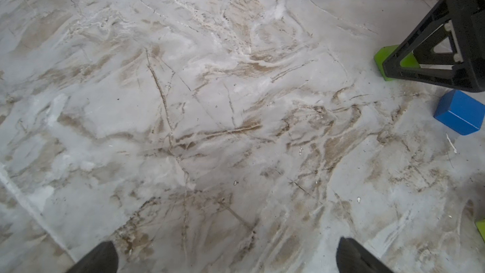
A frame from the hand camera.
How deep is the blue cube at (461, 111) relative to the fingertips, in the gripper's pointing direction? 12.7 centimetres
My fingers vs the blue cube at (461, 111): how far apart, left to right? right by 21.7 centimetres
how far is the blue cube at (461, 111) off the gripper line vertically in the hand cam up by 0.9 centimetres
